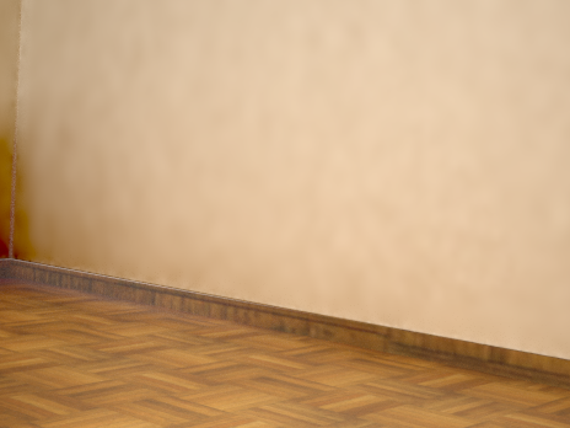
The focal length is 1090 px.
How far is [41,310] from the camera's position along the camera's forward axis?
189 inches

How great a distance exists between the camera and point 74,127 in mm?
5476

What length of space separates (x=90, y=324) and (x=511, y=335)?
171 centimetres

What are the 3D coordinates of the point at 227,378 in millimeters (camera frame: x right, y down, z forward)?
(-192, 540, 3648)

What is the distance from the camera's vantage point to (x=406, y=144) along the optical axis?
4.16 m

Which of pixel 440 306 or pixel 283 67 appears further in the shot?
pixel 283 67

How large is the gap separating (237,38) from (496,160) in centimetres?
138

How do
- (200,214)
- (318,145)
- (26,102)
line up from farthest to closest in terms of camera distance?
(26,102)
(200,214)
(318,145)

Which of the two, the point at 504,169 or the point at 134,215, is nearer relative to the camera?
the point at 504,169

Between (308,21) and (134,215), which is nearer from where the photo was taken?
(308,21)

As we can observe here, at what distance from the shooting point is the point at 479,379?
3.84 metres

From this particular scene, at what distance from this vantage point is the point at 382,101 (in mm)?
4227

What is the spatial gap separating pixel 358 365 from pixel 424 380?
28 cm

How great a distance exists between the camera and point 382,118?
423 cm

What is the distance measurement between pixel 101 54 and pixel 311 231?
1.58 metres

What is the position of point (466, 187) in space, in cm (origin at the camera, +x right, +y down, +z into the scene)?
(66, -10, 400)

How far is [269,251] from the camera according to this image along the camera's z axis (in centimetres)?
463

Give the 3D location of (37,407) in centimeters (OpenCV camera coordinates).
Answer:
(-71, 55, 313)

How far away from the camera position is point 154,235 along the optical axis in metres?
5.10

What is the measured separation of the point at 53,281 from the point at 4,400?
2.44 metres

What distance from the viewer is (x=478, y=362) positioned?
3.99 m

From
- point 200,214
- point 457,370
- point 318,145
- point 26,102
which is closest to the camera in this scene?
point 457,370

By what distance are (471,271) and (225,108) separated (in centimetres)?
138
